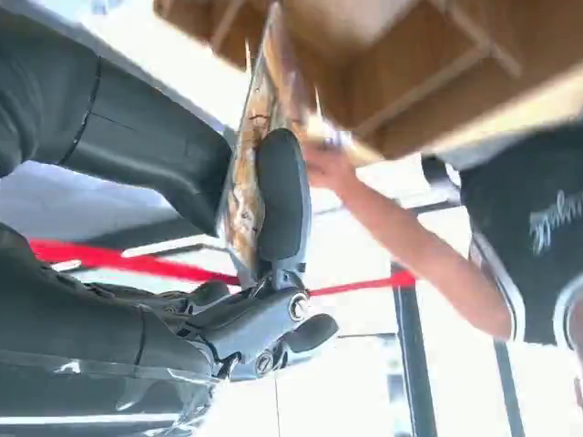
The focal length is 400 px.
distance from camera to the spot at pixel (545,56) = 19 cm
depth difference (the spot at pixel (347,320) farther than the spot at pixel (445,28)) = 333 cm
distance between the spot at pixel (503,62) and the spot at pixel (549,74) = 2 cm
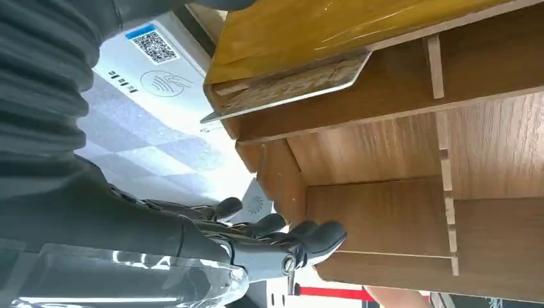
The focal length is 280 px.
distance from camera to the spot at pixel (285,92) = 9 cm
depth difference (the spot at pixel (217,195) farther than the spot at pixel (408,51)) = 300 cm
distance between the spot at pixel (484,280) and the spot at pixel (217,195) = 308 cm
